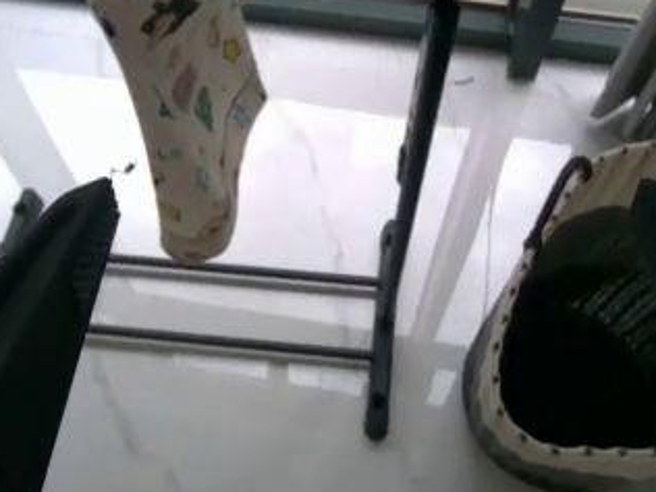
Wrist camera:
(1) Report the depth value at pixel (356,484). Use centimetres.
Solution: 109 centimetres
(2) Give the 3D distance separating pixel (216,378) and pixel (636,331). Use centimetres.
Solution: 72 centimetres
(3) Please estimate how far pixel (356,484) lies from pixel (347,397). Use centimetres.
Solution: 14 centimetres
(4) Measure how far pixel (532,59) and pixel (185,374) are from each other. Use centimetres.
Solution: 98 centimetres
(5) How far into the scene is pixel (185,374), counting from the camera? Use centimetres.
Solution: 116 centimetres
